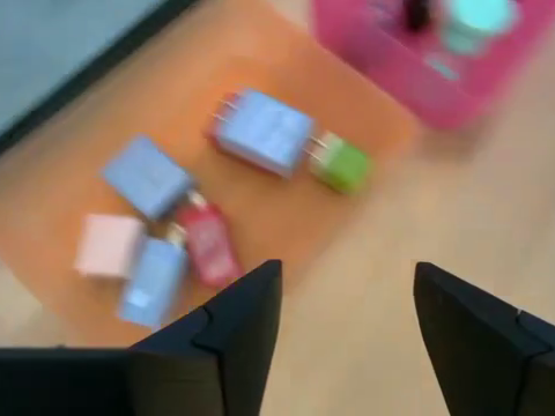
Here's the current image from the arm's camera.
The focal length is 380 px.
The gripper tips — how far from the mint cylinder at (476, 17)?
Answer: about 23.6 centimetres
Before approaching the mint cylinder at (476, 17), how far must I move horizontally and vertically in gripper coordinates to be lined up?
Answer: 10.3 centimetres to the right, 9.4 centimetres up
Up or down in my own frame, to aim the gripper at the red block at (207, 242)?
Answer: down
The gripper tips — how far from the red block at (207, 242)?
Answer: about 16.7 centimetres
